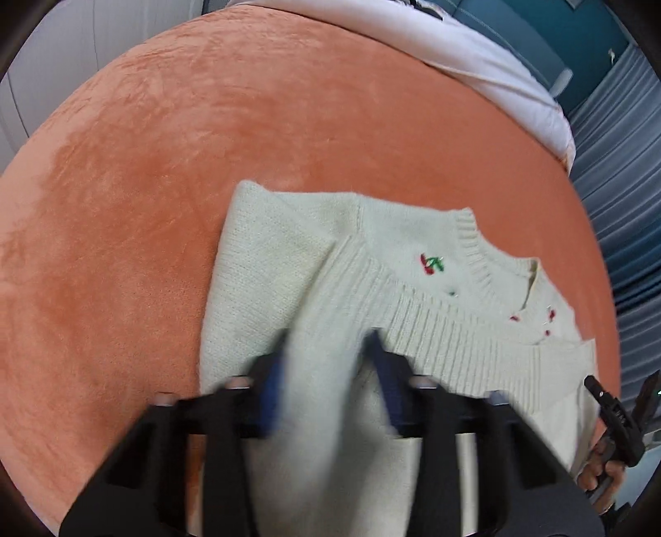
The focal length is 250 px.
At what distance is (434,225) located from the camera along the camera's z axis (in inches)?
7.82

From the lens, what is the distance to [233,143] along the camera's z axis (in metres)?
0.19

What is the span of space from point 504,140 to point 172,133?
2.321ft

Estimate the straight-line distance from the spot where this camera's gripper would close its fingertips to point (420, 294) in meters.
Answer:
0.07

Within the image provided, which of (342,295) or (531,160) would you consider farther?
(531,160)

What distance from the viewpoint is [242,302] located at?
0.384 feet

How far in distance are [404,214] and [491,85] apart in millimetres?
913

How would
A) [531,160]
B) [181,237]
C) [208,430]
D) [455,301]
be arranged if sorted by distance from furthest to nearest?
[531,160] → [455,301] → [181,237] → [208,430]

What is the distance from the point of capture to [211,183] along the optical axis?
0.542 ft

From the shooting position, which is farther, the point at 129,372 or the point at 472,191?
the point at 472,191

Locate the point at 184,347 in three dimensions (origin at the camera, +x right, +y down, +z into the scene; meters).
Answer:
(-0.081, 0.043, 0.122)

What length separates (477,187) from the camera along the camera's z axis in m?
0.30

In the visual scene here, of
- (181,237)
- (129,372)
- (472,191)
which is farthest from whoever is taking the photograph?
(472,191)

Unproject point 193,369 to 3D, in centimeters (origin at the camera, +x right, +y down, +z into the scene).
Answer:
(-7.6, 5.5, 11.9)

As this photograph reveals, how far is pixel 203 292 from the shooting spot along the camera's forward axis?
13.8 centimetres

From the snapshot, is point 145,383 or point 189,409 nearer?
point 189,409

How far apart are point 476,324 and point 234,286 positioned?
0.18 m

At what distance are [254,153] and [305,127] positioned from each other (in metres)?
0.07

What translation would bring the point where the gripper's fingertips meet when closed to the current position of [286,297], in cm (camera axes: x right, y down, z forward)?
(-2.2, -2.1, 0.0)

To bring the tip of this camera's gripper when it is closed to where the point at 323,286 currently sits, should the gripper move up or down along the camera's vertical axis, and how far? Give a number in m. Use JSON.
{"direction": "up", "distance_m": 0.026}

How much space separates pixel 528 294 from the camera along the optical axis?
0.766ft

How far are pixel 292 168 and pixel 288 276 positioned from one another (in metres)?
0.11

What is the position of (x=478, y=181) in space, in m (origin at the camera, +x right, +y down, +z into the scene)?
(0.215, -0.128, 0.307)

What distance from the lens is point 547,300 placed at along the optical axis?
0.804 feet

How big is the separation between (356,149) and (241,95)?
0.14 m

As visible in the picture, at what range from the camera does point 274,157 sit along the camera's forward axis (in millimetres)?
194

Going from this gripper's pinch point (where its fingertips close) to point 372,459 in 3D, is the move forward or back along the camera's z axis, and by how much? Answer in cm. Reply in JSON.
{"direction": "back", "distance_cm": 2.0}
